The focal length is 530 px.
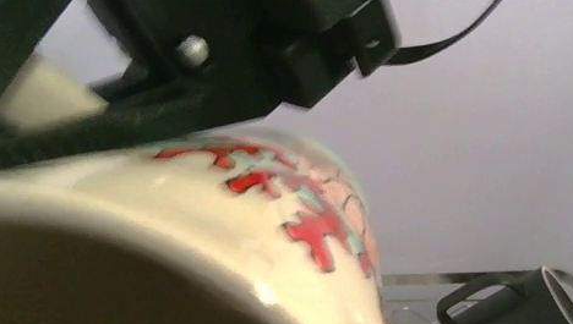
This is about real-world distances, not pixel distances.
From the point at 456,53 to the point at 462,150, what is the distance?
0.346 ft

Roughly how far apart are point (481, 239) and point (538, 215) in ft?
0.226

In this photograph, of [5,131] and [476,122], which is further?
[476,122]

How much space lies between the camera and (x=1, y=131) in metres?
0.128

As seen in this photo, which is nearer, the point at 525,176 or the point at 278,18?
the point at 278,18

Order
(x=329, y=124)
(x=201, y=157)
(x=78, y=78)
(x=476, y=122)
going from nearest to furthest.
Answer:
(x=201, y=157) → (x=476, y=122) → (x=329, y=124) → (x=78, y=78)

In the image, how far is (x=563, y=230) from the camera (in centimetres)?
56.0

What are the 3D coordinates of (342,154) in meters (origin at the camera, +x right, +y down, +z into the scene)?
(0.063, -0.008, 0.584)

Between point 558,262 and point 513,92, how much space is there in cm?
21.9

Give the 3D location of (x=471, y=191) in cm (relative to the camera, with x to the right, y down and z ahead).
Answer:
(20.6, 3.2, 56.6)

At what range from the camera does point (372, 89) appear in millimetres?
544

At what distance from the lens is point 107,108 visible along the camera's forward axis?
138 mm

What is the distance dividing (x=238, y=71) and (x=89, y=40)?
1.640 feet

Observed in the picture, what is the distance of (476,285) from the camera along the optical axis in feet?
1.468

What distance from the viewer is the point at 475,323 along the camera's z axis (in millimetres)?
432

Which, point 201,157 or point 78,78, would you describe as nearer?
point 201,157

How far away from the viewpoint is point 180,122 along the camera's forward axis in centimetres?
14.1

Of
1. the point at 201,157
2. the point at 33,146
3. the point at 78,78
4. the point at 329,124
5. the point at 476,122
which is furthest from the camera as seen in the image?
the point at 78,78

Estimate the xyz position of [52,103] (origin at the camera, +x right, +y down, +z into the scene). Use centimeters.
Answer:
(-5.4, -1.3, 13.3)

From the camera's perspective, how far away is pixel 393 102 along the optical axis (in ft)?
1.791

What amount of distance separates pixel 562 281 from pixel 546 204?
0.133 metres

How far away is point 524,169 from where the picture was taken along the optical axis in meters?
0.543

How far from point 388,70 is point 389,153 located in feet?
0.301
